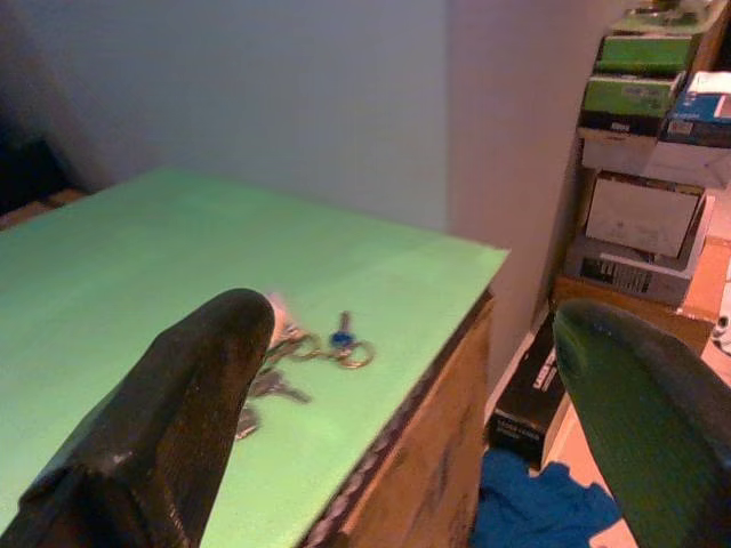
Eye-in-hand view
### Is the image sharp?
No, it is grainy and somewhat blurry.

### distance camera the spot at (382,354)
About 36.5 cm.

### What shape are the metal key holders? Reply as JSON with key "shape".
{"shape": "ring"}

### Report the depth value at the spot at (688,364).
Around 6.9 cm.

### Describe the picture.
Two dark gripper fingers reach toward some keys on a green-topped surface, with stacked boxes and a blue cloth off to the right.

### Camera-wise, the spot at (517,432) or the keys seen at (302,348), which is closer?
The keys seen at (302,348) are closer to the camera.

